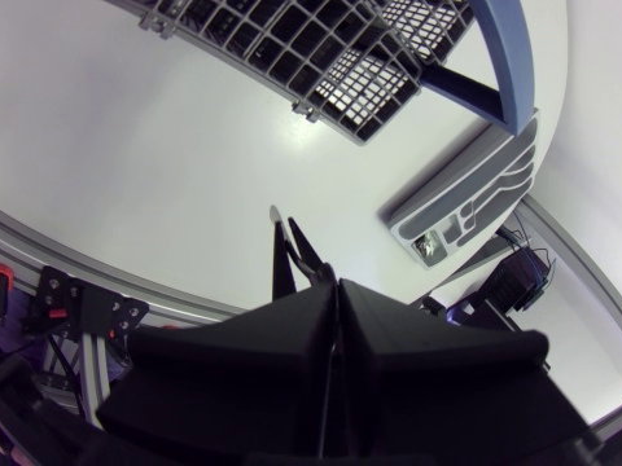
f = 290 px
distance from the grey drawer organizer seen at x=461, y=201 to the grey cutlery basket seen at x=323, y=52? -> 0.436m.
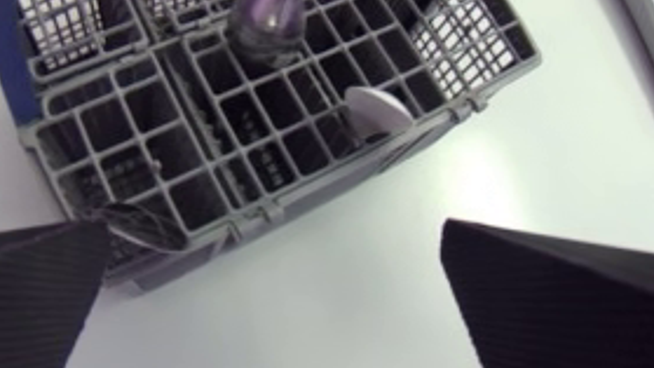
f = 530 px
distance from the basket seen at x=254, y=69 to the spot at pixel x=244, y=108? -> 0.016m.
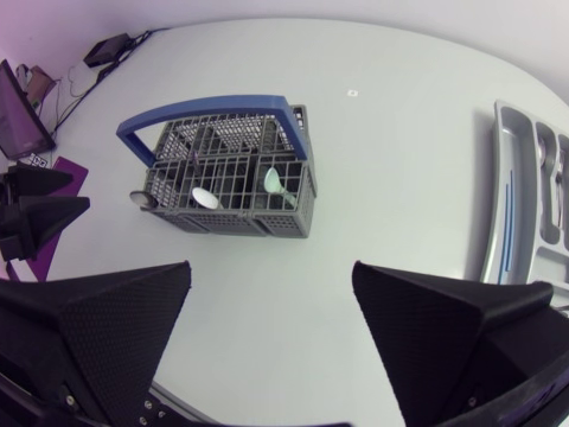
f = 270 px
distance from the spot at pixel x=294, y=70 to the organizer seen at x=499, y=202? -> 0.461m.
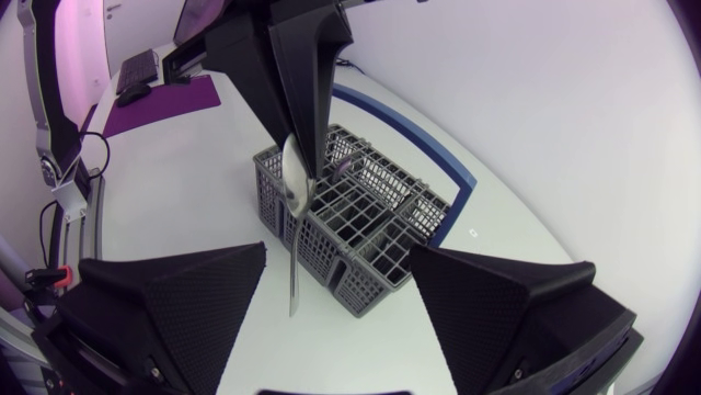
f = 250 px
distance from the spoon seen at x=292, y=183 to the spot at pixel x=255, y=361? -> 0.237m.
